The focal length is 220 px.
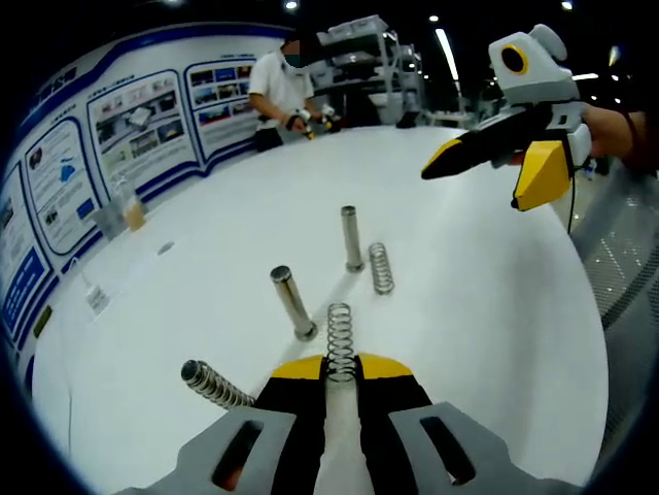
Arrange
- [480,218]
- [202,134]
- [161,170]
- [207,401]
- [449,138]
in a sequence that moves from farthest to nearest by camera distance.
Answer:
[202,134]
[161,170]
[449,138]
[480,218]
[207,401]

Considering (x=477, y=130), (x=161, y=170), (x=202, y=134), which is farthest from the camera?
(x=202, y=134)

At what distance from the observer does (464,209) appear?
0.252 metres

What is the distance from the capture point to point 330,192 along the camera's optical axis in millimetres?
363

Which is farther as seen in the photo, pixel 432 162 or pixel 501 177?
pixel 501 177

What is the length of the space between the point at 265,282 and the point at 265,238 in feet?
0.280

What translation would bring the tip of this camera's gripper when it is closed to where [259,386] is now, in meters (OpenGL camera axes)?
(-0.052, -0.028, -0.001)

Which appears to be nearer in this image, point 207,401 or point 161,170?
point 207,401

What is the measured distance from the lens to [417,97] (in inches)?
103.66

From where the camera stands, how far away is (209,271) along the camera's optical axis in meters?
0.230

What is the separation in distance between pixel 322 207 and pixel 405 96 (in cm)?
298.8

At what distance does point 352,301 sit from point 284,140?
4.504ft

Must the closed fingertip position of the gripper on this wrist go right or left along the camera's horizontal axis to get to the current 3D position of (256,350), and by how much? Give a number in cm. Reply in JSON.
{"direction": "left", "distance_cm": 6.0}

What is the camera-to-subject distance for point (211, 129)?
1.696m

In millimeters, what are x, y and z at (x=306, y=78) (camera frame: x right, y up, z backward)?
(-208, 1264, -1211)

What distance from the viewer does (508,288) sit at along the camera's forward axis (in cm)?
14.0

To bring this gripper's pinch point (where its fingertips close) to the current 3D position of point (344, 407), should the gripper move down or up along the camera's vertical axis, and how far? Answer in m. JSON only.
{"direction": "down", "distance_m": 0.029}

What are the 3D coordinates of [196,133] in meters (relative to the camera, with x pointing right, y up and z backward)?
(-1.354, 1.161, -1.578)

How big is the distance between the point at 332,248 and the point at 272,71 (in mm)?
1429

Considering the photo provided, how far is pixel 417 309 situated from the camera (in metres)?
0.148

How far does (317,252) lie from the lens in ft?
0.742

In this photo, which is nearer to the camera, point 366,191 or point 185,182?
point 366,191

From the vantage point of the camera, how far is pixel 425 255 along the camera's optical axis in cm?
19.5

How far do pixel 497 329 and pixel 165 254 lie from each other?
44.9 centimetres

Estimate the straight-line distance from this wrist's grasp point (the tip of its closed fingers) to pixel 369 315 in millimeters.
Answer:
45

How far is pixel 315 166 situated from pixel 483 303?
1.701 ft

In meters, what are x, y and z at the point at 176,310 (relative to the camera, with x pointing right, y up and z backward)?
(-0.168, -0.062, -0.181)
